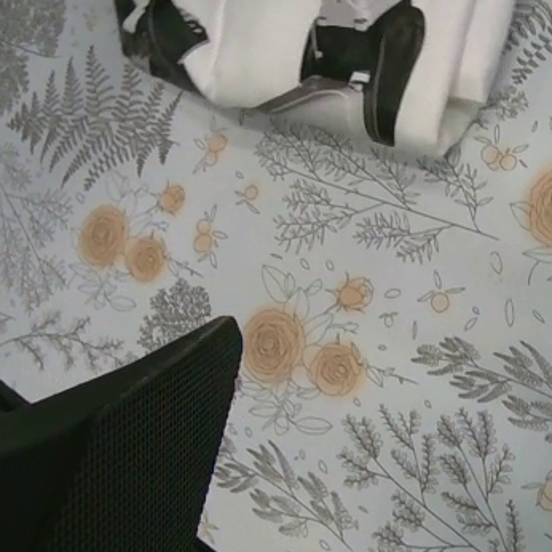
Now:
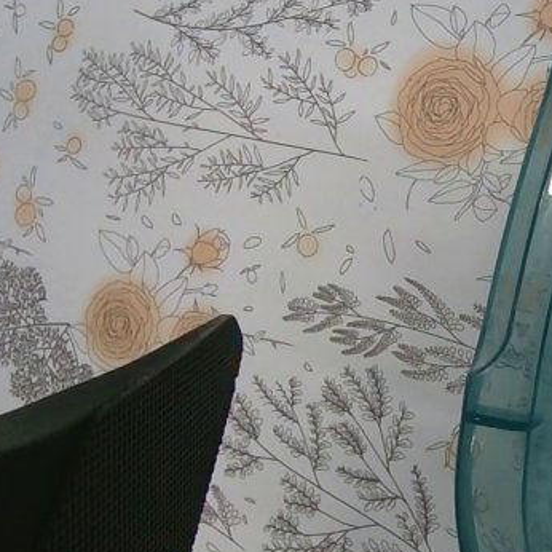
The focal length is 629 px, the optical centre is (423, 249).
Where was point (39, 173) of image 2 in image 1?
[218, 211]
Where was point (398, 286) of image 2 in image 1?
[513, 346]
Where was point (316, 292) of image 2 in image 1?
[442, 342]
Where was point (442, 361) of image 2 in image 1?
[544, 414]
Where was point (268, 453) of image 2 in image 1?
[384, 472]
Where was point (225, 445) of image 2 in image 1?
[347, 460]
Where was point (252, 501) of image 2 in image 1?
[365, 510]
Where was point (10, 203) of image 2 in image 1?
[191, 232]
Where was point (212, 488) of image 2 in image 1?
[330, 495]
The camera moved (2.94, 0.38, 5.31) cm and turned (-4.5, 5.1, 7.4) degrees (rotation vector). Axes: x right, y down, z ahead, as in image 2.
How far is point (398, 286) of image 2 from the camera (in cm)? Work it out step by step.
In image 1: (513, 346)
Lens distortion: small
With the camera's turn undone = (513, 346) rotated by (4.5, -5.1, -7.4) degrees = (464, 287)
Parallax in x = 464 - 398 = 66 px
Pixels from centre = 464 - 423 = 41 px
Depth = (focal length · move right - pixels from centre · move ahead) / parallax = (629 · 2.94 - 41 · 5.31) / 66 = (1849.26 - 217.71) / 66 = 1631.55 / 66 = 24.7 cm
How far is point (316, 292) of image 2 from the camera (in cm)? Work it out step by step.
In image 1: (442, 342)
Lens distortion: small
With the camera's turn undone = (442, 342) rotated by (4.5, -5.1, -7.4) degrees = (395, 293)
Parallax in x = 395 - 316 = 79 px
Pixels from centre = 395 - 423 = -28 px
Depth = (focal length · move right - pixels from centre · move ahead) / parallax = (629 · 2.94 - (-28) · 5.31) / 79 = (1849.26 - (-148.68)) / 79 = 1997.94 / 79 = 25.3 cm
